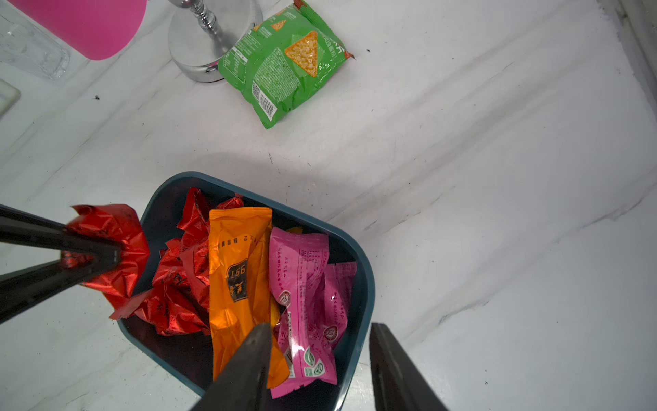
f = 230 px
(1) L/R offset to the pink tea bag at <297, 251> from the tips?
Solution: My estimate is 2.2 cm to the left.
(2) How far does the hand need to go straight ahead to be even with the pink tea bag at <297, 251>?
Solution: 9.4 cm.
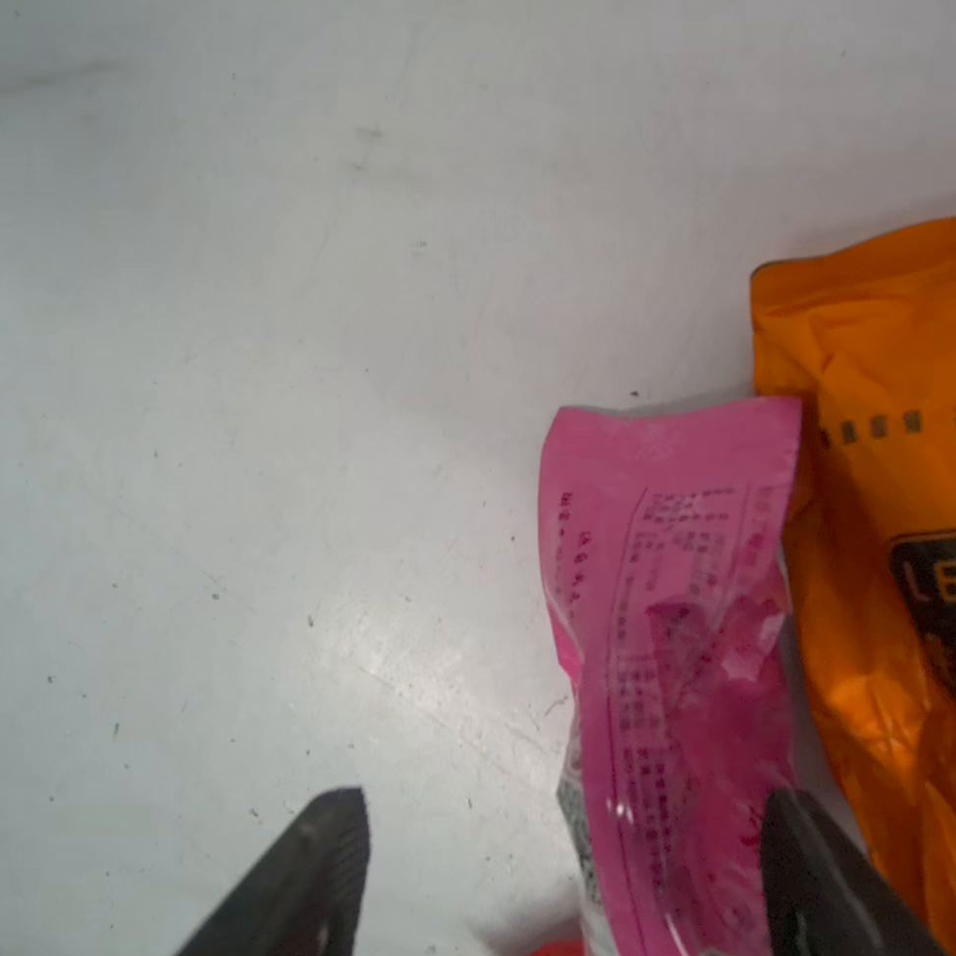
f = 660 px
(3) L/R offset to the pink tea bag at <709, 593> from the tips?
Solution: My estimate is 2.2 cm to the right.
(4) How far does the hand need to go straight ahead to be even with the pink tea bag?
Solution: 2.3 cm.
